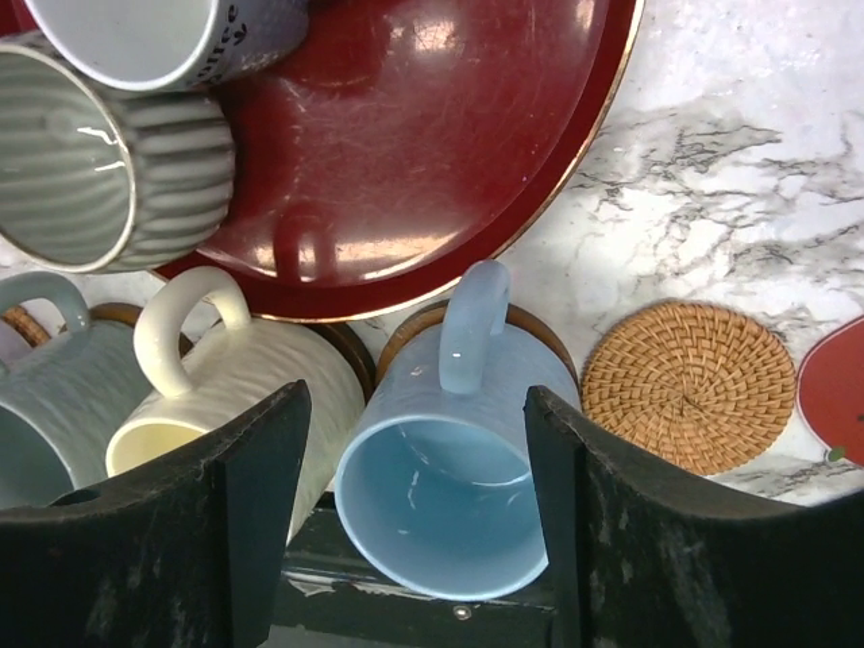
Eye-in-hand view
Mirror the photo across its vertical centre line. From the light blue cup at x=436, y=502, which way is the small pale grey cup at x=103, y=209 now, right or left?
right
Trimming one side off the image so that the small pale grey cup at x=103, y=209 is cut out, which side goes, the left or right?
left
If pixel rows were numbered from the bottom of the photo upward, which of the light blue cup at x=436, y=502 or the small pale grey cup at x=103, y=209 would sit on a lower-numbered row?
the light blue cup
